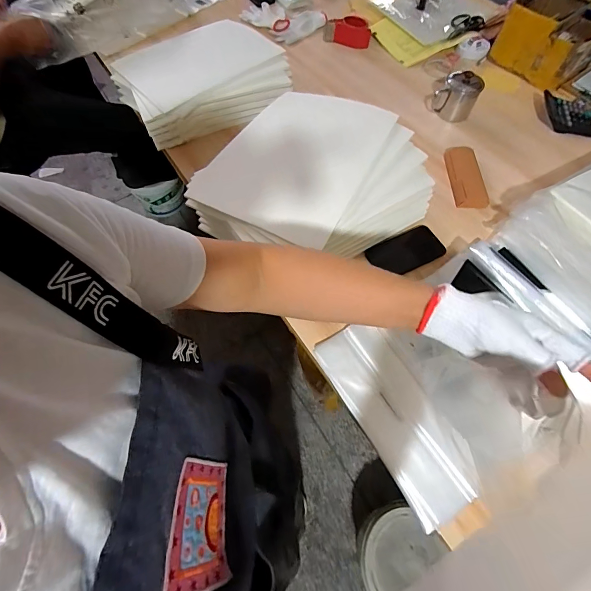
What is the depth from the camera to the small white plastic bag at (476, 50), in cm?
110.4
